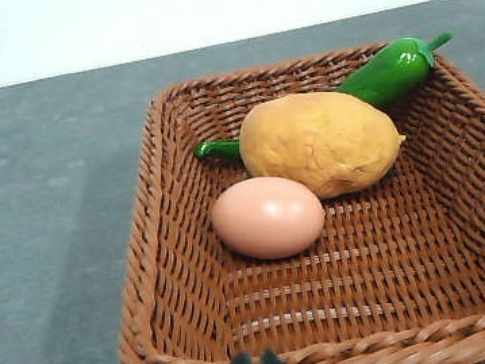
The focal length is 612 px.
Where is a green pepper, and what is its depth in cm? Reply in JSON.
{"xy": [389, 70], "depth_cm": 38.7}
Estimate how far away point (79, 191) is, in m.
0.458
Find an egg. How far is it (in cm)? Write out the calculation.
Position in the image: (269, 216)
Edges: (211, 218), (323, 218)
Span in the image = 323 - 211 = 112 px
True span: about 5.9 cm
Depth = focal length * true span / span in the image = 612 * 5.9 / 112 = 32.2 cm
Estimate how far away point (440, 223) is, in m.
0.337
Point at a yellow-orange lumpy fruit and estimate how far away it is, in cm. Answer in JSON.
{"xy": [321, 140], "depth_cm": 33.9}
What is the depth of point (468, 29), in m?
0.629
